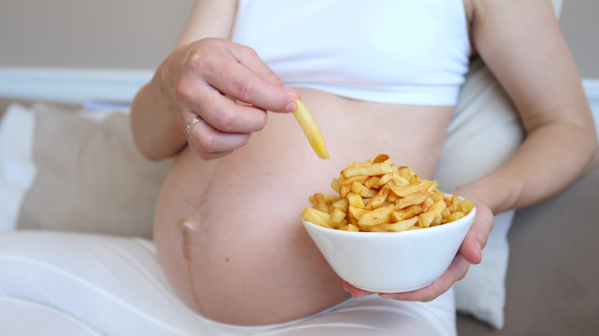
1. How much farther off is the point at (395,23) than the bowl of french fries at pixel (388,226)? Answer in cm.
Estimated 23.8 cm.
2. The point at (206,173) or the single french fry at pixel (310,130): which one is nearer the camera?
The single french fry at pixel (310,130), it seems.
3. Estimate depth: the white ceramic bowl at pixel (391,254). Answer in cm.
It's about 54.8 cm away.
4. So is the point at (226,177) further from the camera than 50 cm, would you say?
Yes.
